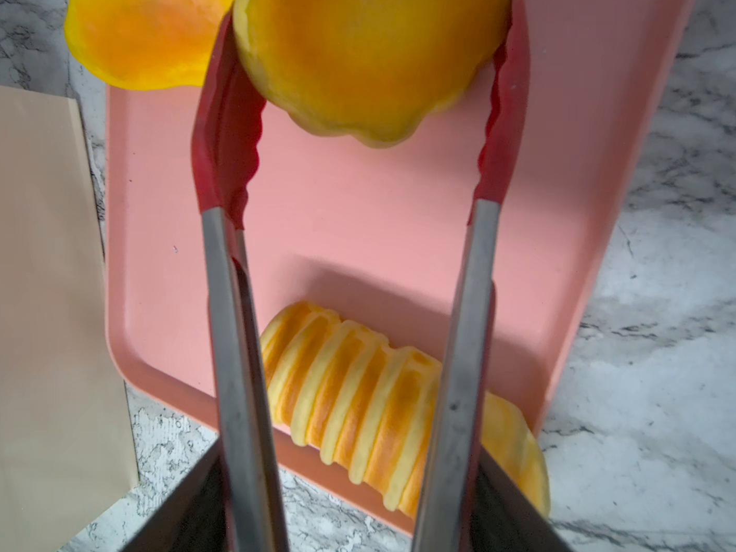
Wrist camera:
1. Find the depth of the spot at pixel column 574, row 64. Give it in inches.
It's about 5.3 inches away.
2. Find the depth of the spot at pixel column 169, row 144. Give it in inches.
Its depth is about 8.0 inches.
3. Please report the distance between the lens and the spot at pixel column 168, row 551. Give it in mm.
I'd estimate 62 millimetres.
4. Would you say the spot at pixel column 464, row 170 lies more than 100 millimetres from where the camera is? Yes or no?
yes
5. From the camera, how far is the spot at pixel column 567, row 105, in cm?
13.9 centimetres.
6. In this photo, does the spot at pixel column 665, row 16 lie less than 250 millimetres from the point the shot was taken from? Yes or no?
yes
